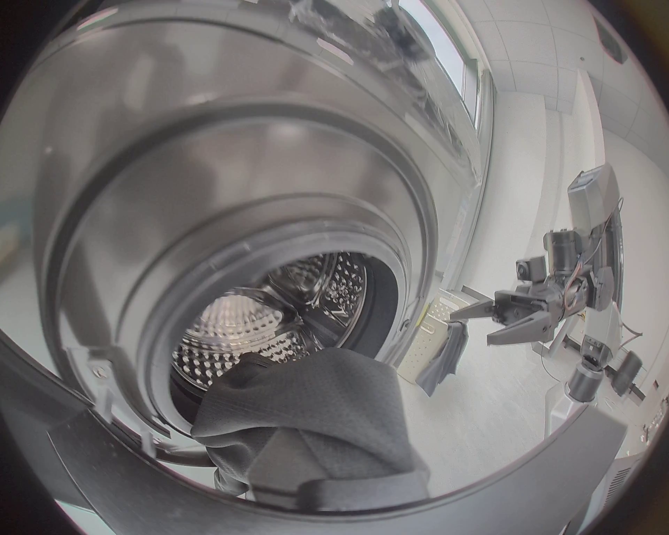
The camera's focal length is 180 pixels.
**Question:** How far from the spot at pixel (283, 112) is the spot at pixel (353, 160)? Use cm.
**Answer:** 5.5

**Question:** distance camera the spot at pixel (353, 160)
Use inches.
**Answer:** 4.3

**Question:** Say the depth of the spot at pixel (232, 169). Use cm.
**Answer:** 7.2

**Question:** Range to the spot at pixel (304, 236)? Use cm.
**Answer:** 11.1

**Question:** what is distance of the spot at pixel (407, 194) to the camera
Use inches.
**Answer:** 6.2

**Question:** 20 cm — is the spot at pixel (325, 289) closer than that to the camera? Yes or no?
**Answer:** no

